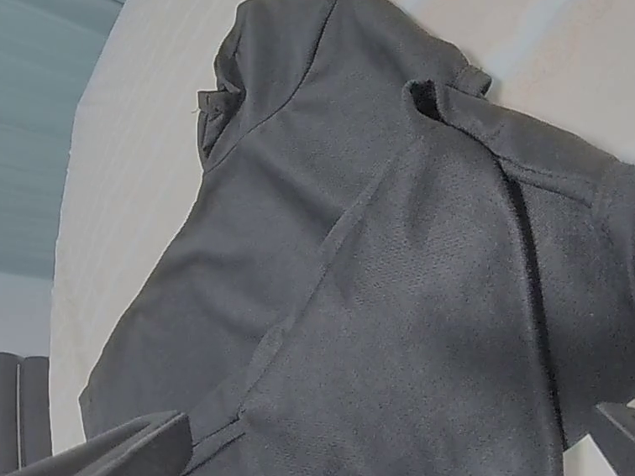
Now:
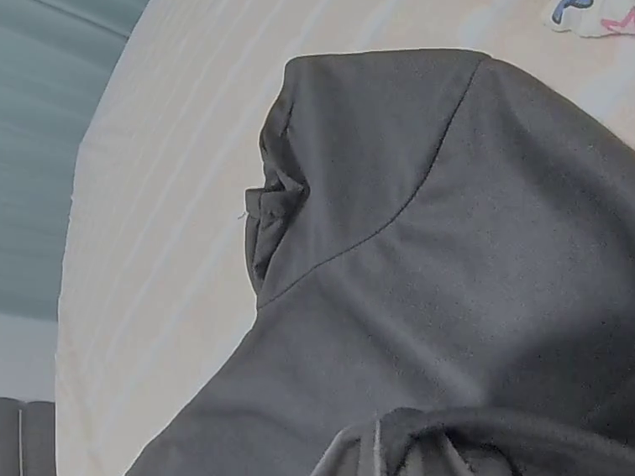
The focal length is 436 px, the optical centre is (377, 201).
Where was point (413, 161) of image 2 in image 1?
[304, 57]
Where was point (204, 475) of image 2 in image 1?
[161, 325]
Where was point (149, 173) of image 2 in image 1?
[137, 111]
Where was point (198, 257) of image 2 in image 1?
[170, 162]
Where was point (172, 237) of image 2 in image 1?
[152, 154]
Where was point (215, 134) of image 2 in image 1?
[188, 69]
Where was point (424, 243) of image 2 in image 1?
[304, 108]
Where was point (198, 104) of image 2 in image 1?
[178, 48]
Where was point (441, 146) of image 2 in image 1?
[319, 44]
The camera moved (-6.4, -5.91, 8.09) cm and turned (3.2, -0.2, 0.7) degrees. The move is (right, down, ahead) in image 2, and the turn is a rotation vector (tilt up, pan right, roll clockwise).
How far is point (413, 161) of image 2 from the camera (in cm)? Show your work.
In image 1: (304, 57)
Lens distortion: small
With the camera's turn undone = (304, 57) rotated by (-3.2, 0.2, -0.7) degrees = (305, 84)
Disparity in x = 305 - 413 = -108 px
Pixels from centre = 305 - 377 = -72 px
Depth = (focal length * move right - pixels from centre * move ahead) / disparity = (436 * (-6.4) - (-72) * 8.09) / (-108) = (-2790.4 - (-582.48)) / (-108) = -2207.92 / (-108) = 20.4 cm
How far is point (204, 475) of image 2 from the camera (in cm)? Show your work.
In image 1: (161, 325)
Lens distortion: too large to triangulate
Depth by eye ~ 25.5 cm
